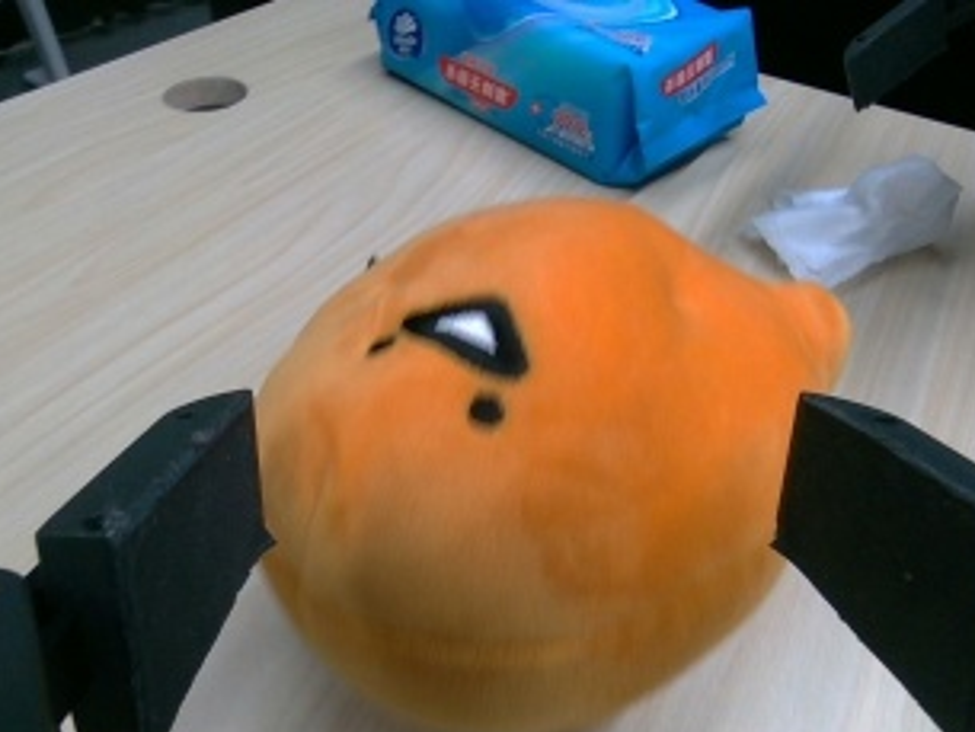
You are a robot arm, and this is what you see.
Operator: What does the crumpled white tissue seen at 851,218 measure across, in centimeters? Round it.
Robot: 4 centimeters
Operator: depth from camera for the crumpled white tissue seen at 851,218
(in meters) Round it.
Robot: 0.31 meters
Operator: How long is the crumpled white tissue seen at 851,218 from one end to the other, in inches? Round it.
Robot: 3 inches
